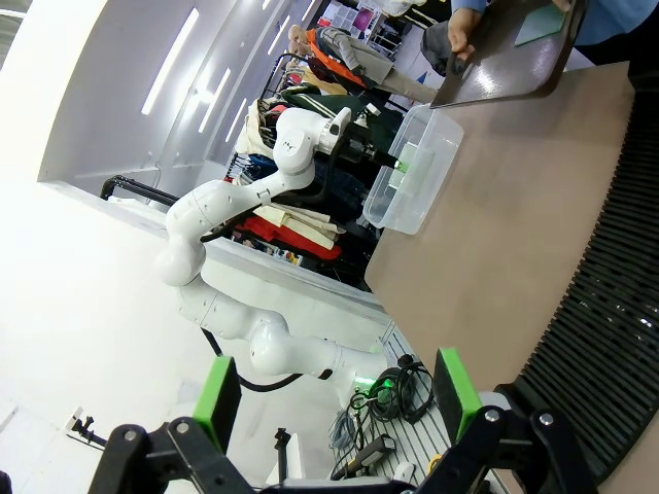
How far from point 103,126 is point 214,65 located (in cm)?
260.2

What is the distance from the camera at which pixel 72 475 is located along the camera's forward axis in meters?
1.885

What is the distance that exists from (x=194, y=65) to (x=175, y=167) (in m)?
1.529

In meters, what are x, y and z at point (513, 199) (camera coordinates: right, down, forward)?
(0.307, -0.096, 0.570)

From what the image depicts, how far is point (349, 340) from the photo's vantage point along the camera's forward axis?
214.8 cm

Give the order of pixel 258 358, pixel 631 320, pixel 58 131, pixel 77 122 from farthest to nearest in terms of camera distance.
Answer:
1. pixel 77 122
2. pixel 58 131
3. pixel 258 358
4. pixel 631 320

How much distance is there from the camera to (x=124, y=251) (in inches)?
74.13

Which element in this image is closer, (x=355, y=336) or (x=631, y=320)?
(x=631, y=320)

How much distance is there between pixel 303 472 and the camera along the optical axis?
1.065 meters

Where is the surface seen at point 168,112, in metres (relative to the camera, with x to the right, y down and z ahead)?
(-1.771, -1.566, 3.599)

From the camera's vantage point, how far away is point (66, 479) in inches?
71.99

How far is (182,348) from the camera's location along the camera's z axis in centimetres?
205.7

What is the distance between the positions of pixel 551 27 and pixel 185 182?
5.643 metres

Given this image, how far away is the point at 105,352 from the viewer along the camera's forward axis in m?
2.006

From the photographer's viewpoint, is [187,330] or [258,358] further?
[187,330]

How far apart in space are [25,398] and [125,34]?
9.104 ft

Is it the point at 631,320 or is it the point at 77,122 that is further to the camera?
the point at 77,122

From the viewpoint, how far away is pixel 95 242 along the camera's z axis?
184.3cm

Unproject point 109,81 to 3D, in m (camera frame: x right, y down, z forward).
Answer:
(-1.522, -1.201, 2.051)

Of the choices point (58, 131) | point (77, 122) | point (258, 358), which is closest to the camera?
point (258, 358)

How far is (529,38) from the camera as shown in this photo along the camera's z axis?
1.477 ft

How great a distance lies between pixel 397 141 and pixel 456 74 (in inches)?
11.93

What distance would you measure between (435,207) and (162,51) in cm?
297.8
